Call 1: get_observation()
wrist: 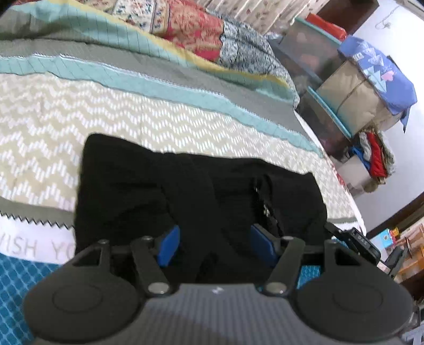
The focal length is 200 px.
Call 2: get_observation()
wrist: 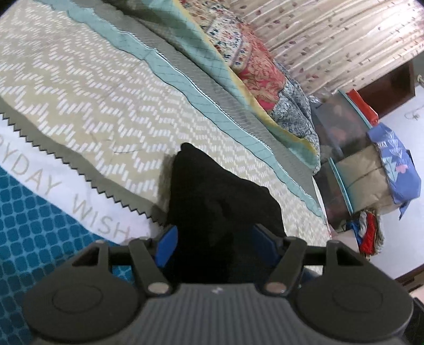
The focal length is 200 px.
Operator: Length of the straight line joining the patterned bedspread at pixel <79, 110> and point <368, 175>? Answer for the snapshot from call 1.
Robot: Approximately 103.4 centimetres.
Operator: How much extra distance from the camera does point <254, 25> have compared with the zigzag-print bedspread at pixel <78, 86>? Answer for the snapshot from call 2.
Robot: Approximately 81.9 centimetres.
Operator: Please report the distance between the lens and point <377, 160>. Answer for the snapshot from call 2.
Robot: Approximately 82.2 centimetres.
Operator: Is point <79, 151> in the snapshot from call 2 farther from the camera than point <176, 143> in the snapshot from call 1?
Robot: No.
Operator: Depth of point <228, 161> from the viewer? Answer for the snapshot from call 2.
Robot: Approximately 41.2 centimetres.
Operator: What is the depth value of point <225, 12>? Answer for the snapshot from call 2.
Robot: Approximately 64.4 centimetres.
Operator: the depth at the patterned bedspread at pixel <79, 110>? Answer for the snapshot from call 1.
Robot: Approximately 25.3 centimetres.
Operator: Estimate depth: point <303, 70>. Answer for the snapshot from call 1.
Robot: Approximately 98.9 centimetres.
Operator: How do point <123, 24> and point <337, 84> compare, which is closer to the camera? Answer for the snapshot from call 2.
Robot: Point <123, 24>.
